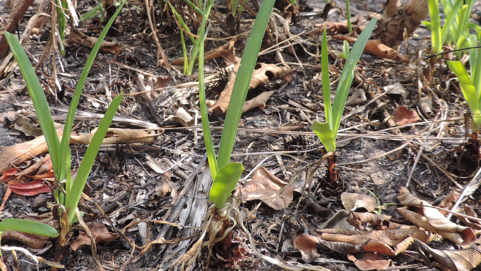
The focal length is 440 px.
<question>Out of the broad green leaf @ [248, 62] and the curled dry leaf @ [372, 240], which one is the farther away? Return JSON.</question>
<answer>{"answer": "curled dry leaf"}</answer>
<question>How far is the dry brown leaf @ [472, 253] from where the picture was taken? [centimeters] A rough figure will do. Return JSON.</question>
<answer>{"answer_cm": 35}</answer>
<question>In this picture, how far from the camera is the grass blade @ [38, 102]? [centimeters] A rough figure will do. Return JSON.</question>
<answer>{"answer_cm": 32}</answer>
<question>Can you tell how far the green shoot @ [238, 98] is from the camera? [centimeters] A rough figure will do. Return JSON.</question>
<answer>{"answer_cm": 30}</answer>
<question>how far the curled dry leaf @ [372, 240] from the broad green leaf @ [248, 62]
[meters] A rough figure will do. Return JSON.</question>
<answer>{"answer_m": 0.18}</answer>
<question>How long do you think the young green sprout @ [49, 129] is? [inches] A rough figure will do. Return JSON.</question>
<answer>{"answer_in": 5}</answer>
